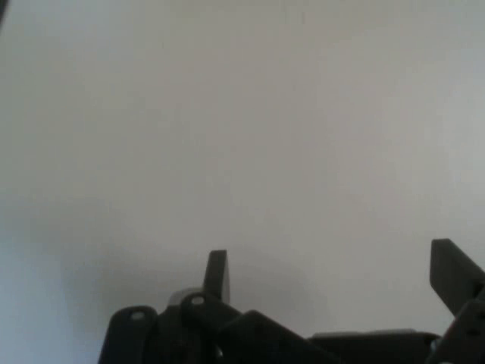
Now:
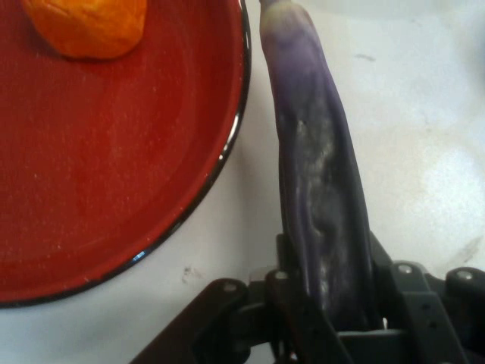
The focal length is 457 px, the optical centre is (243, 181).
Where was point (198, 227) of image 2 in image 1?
out of view
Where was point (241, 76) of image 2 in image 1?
out of view
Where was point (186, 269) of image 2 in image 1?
out of view
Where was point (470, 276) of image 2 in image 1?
out of view
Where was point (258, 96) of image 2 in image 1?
out of view
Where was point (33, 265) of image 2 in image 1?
out of view
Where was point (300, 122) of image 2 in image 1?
out of view
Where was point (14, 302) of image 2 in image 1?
out of view
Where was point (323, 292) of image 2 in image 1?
out of view
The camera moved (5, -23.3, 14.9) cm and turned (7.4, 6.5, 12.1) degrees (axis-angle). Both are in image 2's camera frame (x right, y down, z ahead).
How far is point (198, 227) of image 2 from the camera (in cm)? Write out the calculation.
Same point in image 1: out of view, so can't triangulate
Depth by eye ≈ 24.5 cm
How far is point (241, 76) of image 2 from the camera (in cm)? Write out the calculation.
Same point in image 1: out of view, so can't triangulate
Depth by eye ≈ 23.1 cm
